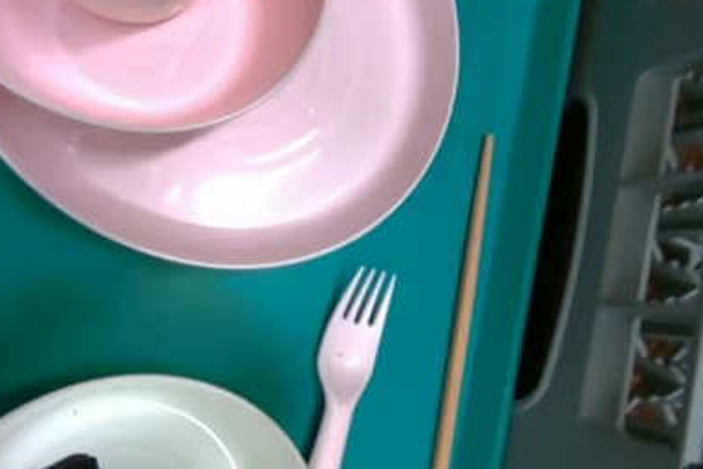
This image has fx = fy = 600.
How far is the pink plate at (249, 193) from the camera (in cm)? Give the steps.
Physical span ~ 16.6 cm
Edges: (16, 170), (455, 73)
Span in pixels = sqrt((455 - 16)**2 + (170 - 73)**2) = 450 px
Depth = focal length * physical span / span in pixels = 600 * 16.6 / 450 = 22.1 cm
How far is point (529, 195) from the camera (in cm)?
28.6
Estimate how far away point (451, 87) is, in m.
0.25
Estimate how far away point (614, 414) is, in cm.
23.8
